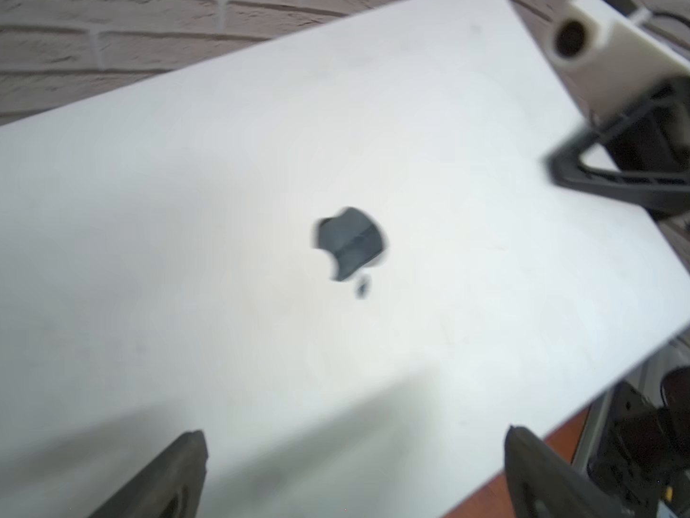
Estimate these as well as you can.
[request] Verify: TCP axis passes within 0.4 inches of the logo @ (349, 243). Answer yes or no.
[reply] No.
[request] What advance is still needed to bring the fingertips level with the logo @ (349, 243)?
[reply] 0.076 metres.
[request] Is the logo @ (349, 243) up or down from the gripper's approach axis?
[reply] Up.
